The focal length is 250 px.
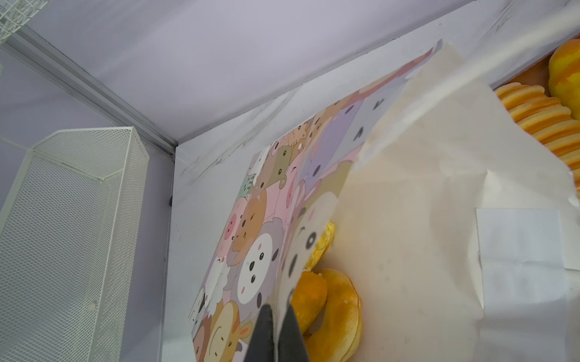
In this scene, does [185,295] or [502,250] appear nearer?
[502,250]

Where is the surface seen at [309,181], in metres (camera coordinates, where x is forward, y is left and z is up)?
(0.097, -0.007, 0.000)

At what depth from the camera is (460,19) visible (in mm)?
403

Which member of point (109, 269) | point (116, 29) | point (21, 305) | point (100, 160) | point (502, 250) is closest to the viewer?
point (502, 250)

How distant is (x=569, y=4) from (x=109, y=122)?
0.739m

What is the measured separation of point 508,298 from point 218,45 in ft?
1.579

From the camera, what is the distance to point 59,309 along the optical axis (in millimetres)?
291

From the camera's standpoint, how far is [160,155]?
1.807 feet

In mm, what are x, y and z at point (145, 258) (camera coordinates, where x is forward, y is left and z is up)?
(429, 258, -129)

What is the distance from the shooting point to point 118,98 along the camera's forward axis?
0.466 metres

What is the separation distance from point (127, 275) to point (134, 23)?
0.350 metres

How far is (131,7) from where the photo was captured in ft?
1.162

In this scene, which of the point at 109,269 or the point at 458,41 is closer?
the point at 109,269

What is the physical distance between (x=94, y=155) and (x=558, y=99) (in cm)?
56.7

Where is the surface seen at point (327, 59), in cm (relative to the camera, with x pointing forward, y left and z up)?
(47.9, -7.1, 21.8)

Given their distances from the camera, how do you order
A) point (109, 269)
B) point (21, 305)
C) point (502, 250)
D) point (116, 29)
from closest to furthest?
point (502, 250)
point (109, 269)
point (21, 305)
point (116, 29)

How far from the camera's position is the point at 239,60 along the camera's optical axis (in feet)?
1.475

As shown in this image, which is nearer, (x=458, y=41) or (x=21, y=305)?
(x=21, y=305)

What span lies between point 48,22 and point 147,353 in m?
0.496

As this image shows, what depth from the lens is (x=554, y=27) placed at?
1.127 feet

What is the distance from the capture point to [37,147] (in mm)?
306

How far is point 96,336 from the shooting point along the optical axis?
0.679 ft
